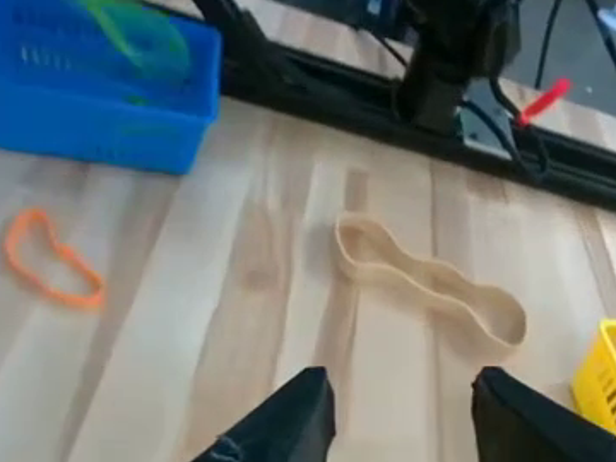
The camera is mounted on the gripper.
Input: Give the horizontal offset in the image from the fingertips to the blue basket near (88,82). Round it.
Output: For the blue basket near (88,82): 8 inches left.
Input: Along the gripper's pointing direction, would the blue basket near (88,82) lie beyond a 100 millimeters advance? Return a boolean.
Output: True
